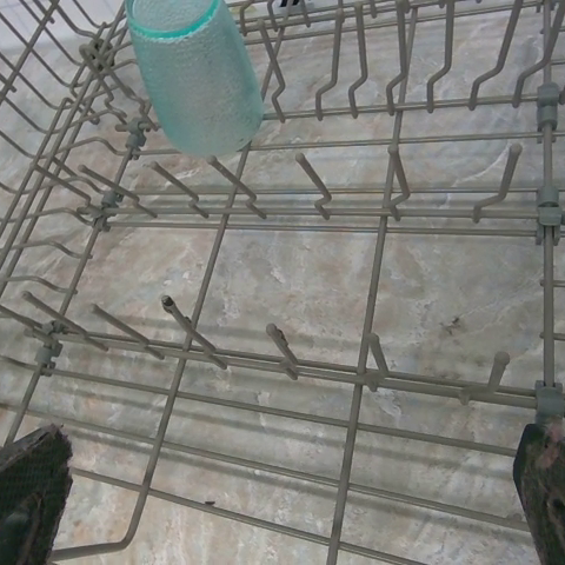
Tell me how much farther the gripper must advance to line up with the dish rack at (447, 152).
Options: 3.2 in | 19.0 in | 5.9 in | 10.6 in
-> 10.6 in
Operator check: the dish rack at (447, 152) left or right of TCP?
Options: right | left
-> right
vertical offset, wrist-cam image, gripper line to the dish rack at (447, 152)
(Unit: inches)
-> Up: 0.5 in
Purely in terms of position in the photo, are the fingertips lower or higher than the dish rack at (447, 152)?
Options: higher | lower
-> lower
